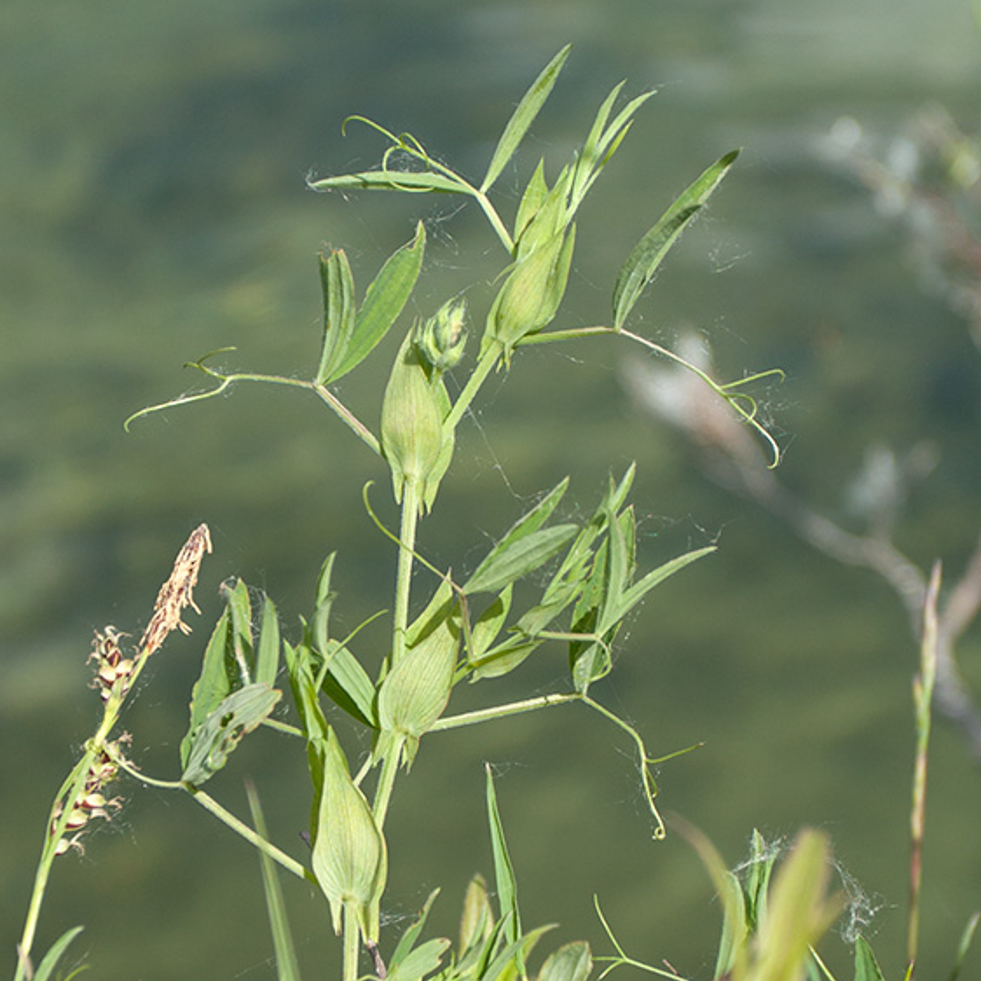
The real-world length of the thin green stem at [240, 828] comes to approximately 28 millimeters.
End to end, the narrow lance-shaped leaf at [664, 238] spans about 29 millimeters.
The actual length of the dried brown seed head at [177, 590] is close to 21 millimeters.
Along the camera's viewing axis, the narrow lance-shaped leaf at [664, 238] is 331 millimeters out.
